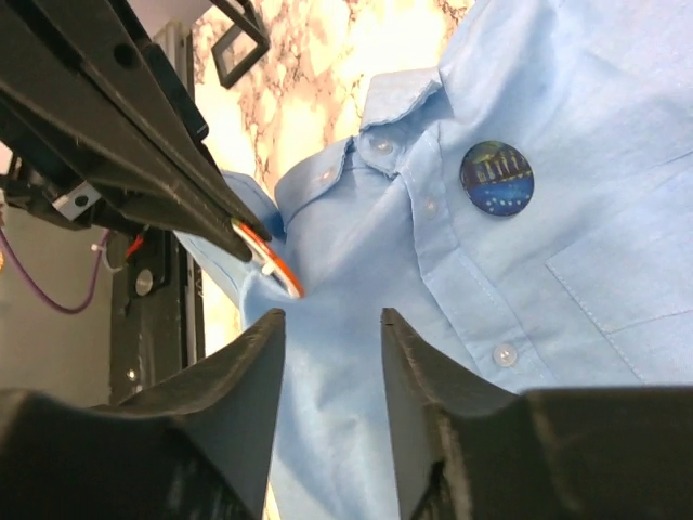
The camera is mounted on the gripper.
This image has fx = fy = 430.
The small round dark blue pin at (496,176) is approximately 42 mm in width.
Relative to the camera, the orange-rimmed round badge at (273,265) sits at a depth of 161 mm.
The estimated depth of the small round dark blue pin at (496,176) from the camera is 245 mm.
In this image, the depth of the blue shirt at (564,293) is roughly 218 mm.
